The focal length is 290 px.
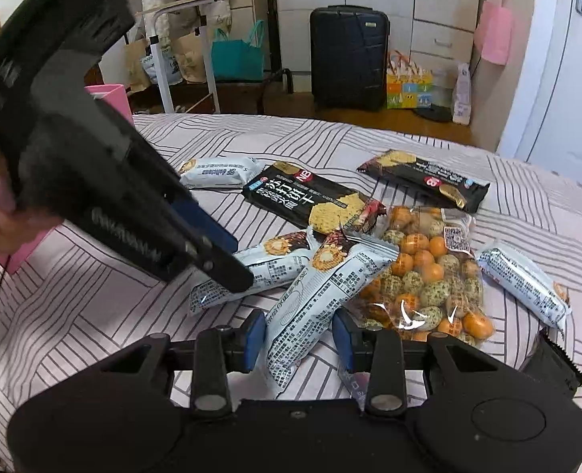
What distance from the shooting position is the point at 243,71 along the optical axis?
4.221 feet

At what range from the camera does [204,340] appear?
88mm

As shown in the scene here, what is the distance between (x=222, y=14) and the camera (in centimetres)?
133.2

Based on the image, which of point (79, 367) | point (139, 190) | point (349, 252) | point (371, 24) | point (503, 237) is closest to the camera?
point (139, 190)

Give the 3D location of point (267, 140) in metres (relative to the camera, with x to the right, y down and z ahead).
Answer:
(-0.031, -0.125, 0.372)

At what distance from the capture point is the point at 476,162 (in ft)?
1.081

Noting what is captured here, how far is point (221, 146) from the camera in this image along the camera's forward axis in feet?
1.224

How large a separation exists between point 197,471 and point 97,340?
0.211 metres

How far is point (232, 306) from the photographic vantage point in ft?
0.657

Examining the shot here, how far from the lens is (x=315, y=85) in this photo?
4.526ft

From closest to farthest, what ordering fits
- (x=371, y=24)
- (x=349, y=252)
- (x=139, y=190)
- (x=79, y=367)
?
(x=139, y=190) → (x=349, y=252) → (x=79, y=367) → (x=371, y=24)

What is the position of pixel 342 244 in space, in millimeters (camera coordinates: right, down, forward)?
(27, 4, 154)

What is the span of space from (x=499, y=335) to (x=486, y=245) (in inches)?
2.98

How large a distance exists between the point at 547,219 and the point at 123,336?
428 mm

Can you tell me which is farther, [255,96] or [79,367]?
[255,96]

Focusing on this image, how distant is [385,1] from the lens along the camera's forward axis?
1.121 metres

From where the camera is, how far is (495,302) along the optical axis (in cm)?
18.2

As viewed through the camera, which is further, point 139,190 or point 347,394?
point 347,394

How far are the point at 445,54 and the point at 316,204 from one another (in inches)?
63.70

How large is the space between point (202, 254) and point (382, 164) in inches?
8.80

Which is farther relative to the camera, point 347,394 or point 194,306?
point 194,306

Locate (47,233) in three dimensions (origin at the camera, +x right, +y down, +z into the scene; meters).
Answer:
(-0.310, -0.008, 0.286)

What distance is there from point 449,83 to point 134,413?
1.845 meters
